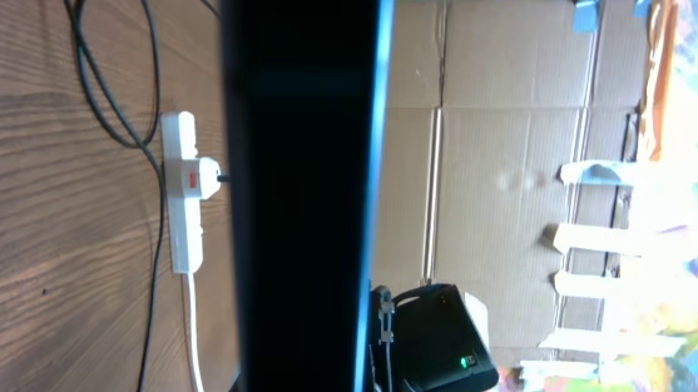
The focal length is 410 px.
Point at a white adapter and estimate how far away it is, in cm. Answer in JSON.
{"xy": [191, 172], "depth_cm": 48.8}
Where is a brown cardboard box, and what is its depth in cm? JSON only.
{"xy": [541, 92], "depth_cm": 83.2}
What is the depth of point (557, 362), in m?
0.966
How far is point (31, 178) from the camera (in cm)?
27.3
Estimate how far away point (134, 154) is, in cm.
42.2
